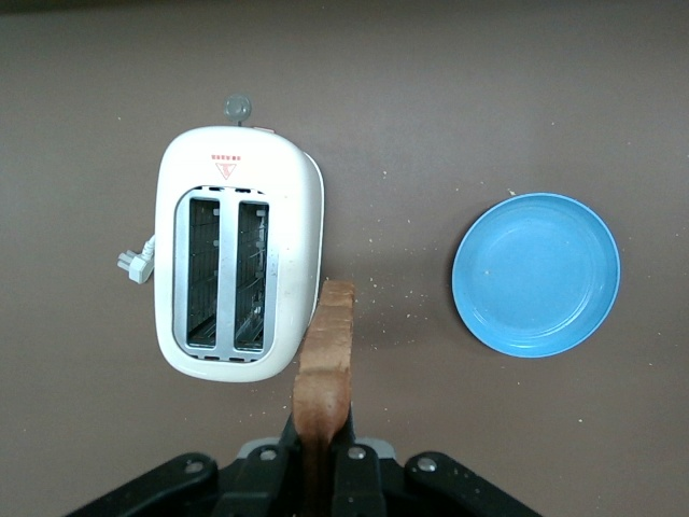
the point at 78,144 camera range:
49.3 cm
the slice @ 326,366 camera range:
13.4 cm
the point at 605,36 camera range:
47.6 cm
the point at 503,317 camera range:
51.5 cm
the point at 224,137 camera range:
33.6 cm
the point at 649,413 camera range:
54.2 cm
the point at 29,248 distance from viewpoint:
51.0 cm
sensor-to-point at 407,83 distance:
48.4 cm
